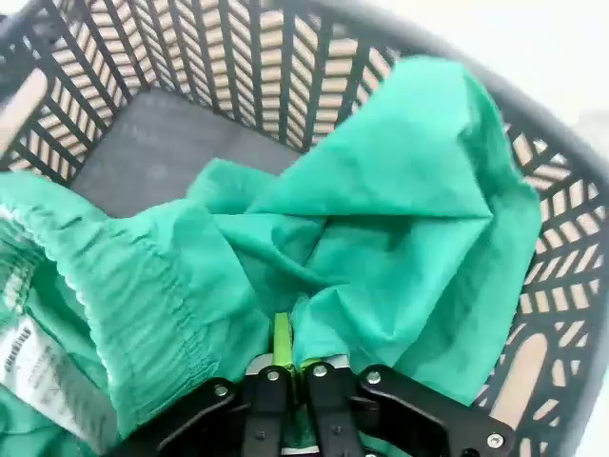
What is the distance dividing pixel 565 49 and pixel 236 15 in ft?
1.489

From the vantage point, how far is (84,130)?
203 mm

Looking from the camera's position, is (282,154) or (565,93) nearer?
(282,154)

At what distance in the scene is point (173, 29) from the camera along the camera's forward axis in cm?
15.8

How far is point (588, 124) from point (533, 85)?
3.61 inches

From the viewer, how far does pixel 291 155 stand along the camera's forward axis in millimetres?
227

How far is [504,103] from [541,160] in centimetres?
3.6

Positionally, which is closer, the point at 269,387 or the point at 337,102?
the point at 269,387

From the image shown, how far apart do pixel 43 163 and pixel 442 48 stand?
23.9 cm

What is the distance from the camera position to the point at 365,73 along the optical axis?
0.141 meters

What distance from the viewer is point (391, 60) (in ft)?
0.419

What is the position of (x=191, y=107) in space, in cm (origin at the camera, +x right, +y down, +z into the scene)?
(-8.1, -9.0, 22.9)

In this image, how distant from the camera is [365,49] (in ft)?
0.421

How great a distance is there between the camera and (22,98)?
0.207 m

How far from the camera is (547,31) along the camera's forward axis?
1.059 ft

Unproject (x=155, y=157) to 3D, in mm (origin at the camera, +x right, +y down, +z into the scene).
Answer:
(-102, -51, 219)

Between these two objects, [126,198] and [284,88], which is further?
[126,198]
